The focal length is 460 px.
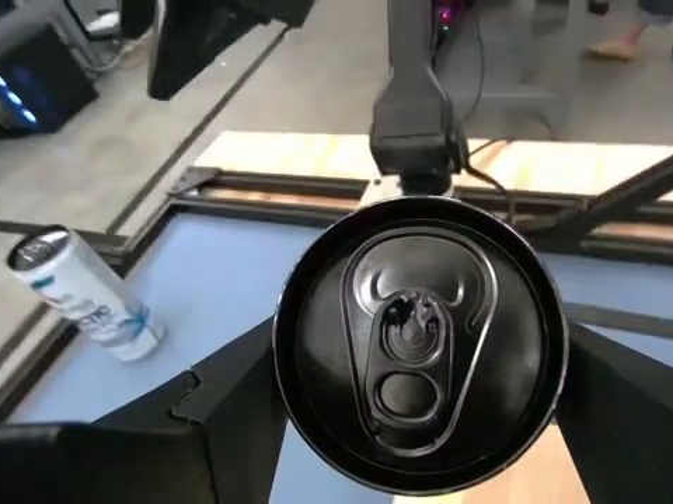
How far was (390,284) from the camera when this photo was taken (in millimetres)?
87

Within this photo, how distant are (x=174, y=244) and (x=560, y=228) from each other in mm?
474

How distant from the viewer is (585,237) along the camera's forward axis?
0.436 meters

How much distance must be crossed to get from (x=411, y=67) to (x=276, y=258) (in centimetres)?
26.6

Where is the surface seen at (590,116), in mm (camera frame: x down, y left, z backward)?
(-572, -1073, -1821)

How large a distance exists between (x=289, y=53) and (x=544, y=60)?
5.596 ft

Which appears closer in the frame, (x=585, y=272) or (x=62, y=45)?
(x=585, y=272)

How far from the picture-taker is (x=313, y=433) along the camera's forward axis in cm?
8.4

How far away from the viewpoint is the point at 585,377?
0.079 meters

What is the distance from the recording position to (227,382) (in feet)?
0.236

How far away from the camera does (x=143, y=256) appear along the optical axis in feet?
2.030

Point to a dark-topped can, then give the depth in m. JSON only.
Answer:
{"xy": [412, 343], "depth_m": 0.081}

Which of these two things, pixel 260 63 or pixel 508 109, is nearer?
pixel 508 109

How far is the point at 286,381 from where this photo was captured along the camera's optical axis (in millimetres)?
88

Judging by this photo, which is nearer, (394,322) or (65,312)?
(394,322)

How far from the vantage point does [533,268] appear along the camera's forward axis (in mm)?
83

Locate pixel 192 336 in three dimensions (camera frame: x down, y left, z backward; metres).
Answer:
(0.092, 0.155, -0.506)

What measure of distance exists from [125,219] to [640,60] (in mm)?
2509
